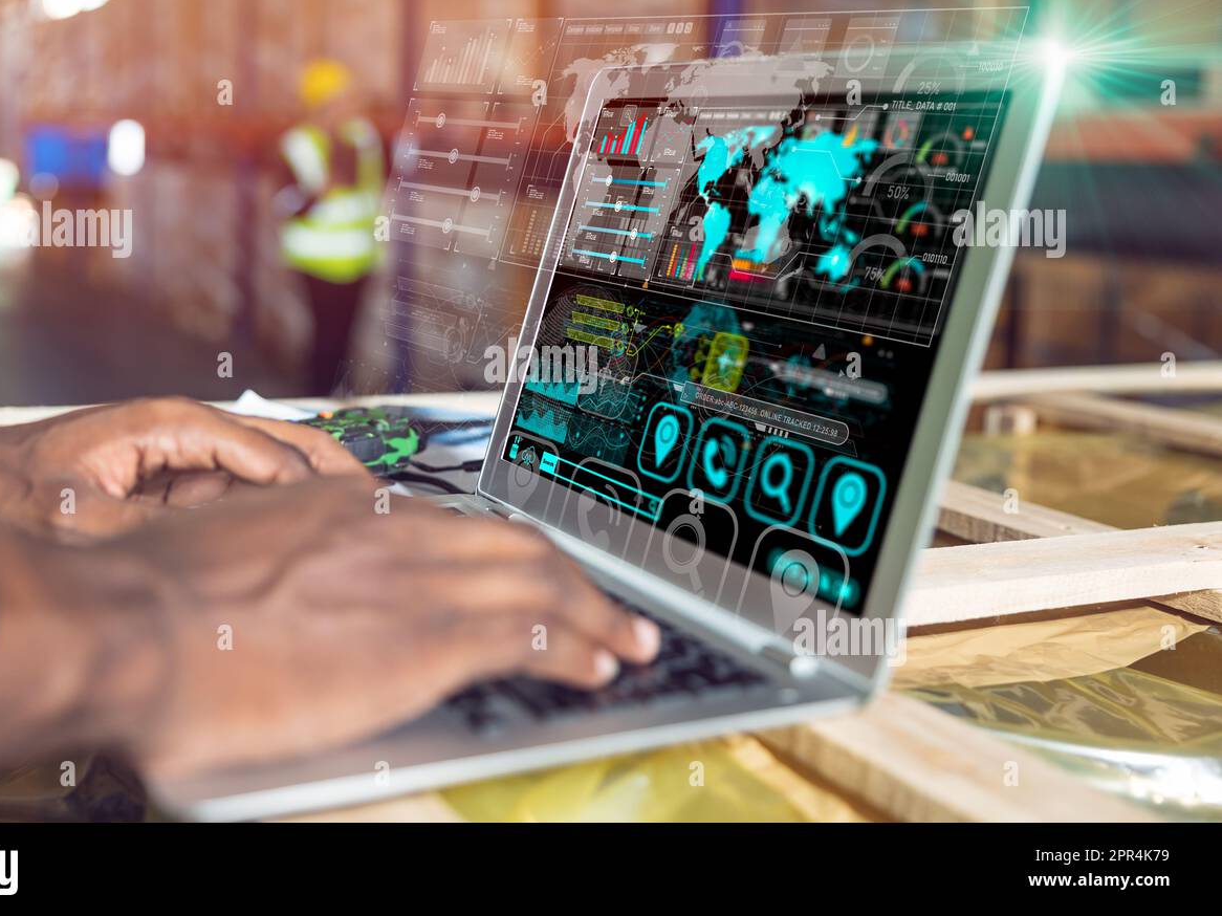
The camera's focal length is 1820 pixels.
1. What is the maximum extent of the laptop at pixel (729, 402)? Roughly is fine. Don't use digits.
twenty-nine centimetres
